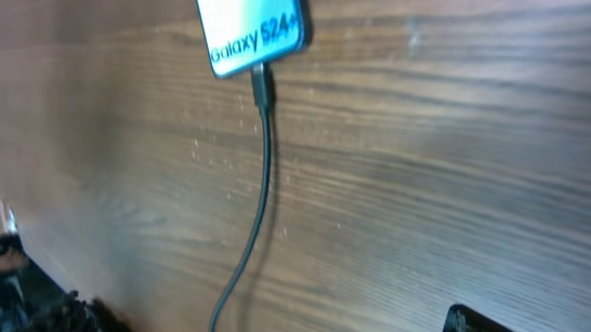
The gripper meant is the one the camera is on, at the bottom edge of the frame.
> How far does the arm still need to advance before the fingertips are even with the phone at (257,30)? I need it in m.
0.138m
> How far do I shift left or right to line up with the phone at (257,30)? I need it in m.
Left: 0.010m
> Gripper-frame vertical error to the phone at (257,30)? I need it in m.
Up: 0.072m
